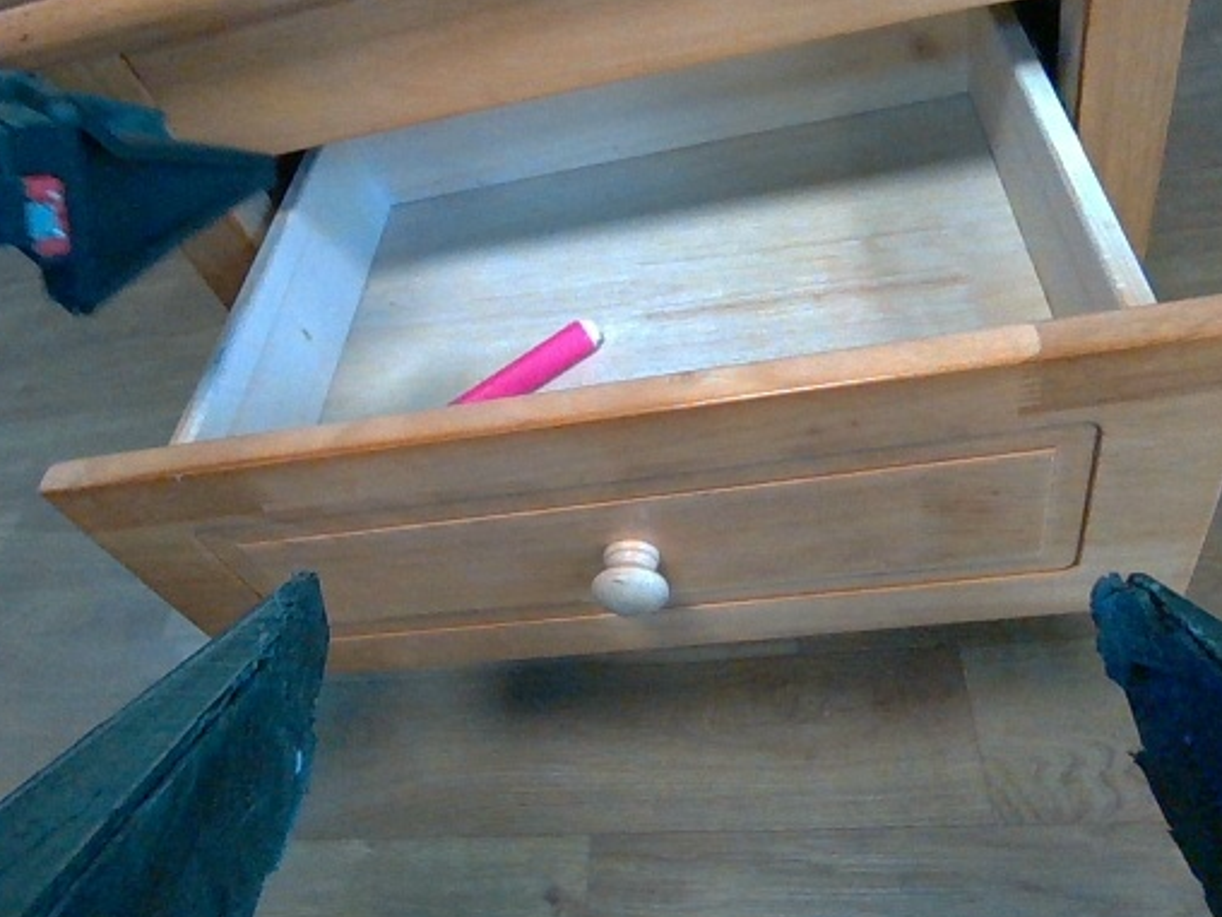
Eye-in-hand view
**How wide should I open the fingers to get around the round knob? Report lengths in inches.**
around 0.8 in

